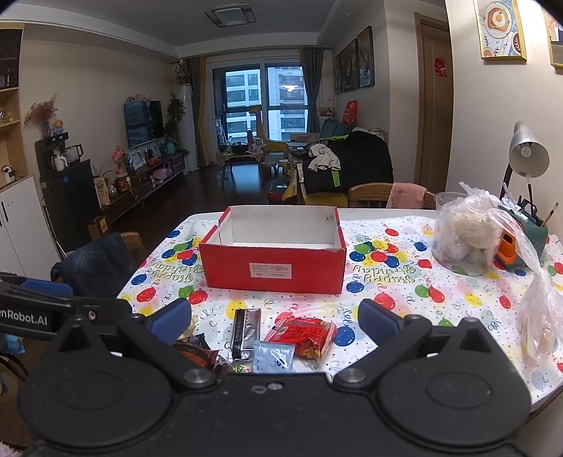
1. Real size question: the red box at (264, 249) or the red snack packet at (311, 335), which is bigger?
red box
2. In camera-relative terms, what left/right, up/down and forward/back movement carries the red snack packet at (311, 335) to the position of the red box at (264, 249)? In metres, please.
0.073 left, then 0.122 up, then 0.115 forward
